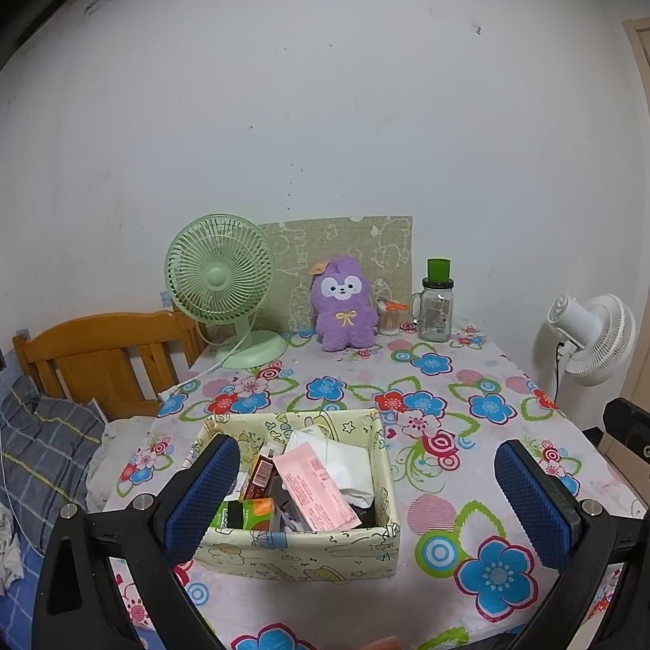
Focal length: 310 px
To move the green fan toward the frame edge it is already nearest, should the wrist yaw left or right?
Right.
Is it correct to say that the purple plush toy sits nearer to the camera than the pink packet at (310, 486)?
No.
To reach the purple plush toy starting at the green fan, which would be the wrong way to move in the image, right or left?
Left.
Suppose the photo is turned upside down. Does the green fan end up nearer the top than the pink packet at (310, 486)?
No.
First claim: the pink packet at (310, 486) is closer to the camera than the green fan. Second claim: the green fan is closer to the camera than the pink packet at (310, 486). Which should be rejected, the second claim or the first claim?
The second claim.
